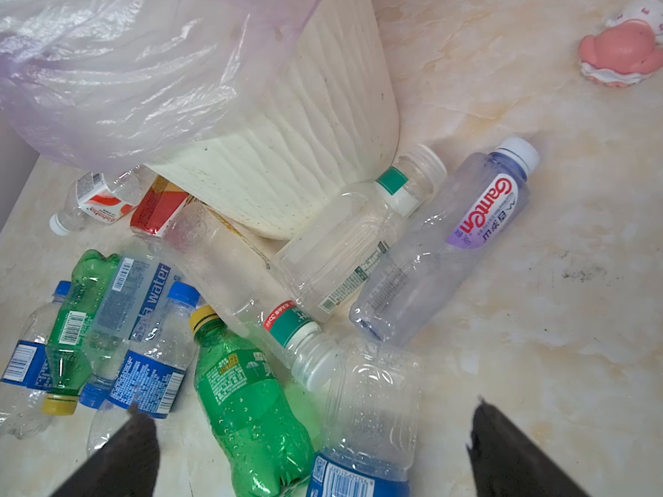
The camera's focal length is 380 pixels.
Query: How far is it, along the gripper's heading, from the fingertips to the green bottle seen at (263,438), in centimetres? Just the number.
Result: 11.5
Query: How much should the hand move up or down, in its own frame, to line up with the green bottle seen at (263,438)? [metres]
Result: down 0.169
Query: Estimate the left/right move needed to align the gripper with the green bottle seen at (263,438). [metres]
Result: left 0.040
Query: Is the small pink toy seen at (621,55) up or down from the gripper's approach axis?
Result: up
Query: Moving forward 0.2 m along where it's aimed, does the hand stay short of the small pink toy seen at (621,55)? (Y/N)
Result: Y.
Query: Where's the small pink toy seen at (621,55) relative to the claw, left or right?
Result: right
